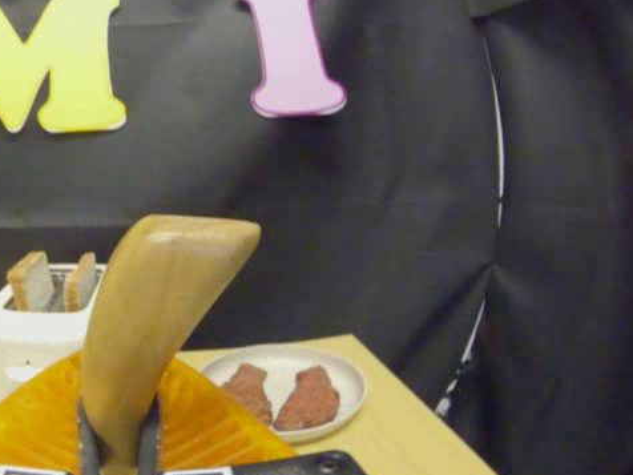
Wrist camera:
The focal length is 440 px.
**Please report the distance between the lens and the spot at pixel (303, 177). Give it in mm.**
about 715 millimeters

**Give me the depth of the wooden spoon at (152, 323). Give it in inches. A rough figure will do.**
about 3 inches

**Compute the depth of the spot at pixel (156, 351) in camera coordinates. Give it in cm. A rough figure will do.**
about 9 centimeters

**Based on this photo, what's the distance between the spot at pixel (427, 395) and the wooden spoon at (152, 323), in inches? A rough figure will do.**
about 40 inches

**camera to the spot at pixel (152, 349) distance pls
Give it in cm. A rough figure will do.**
about 9 centimeters

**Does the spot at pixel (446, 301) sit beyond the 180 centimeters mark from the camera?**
no

